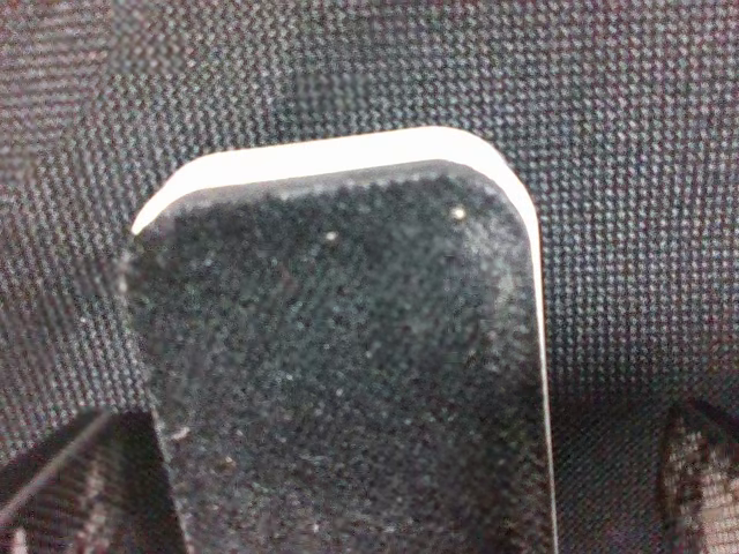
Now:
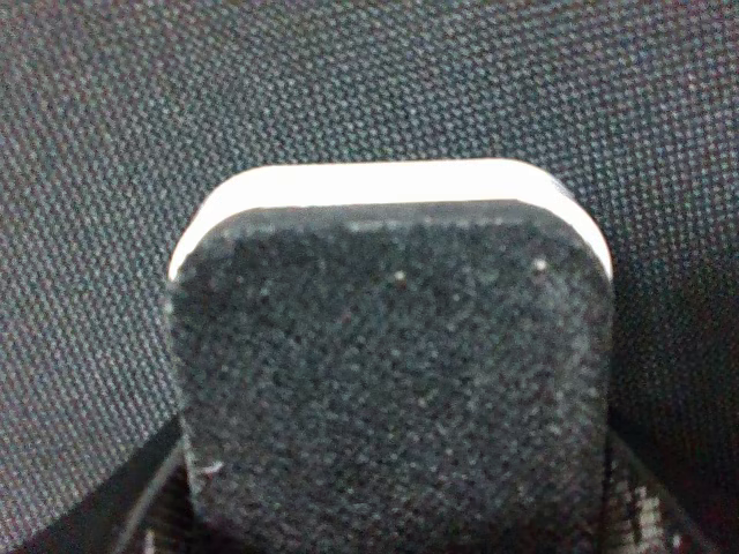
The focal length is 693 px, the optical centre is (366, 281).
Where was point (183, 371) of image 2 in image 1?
moved
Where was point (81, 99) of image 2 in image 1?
out of view
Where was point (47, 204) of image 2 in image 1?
out of view
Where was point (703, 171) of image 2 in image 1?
out of view
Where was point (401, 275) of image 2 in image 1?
moved
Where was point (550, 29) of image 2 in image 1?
out of view
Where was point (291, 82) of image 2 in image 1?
out of view
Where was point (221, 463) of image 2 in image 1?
moved
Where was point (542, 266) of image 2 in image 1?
moved
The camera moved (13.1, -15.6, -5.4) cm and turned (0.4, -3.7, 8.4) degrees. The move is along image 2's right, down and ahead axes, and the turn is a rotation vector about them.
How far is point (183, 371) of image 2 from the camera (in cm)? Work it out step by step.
Match in image 1: it moved, so can't triangulate
Depth ~ 8.8 cm
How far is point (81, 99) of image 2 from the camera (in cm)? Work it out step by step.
Match in image 1: out of view, so can't triangulate
Depth ~ 12.0 cm
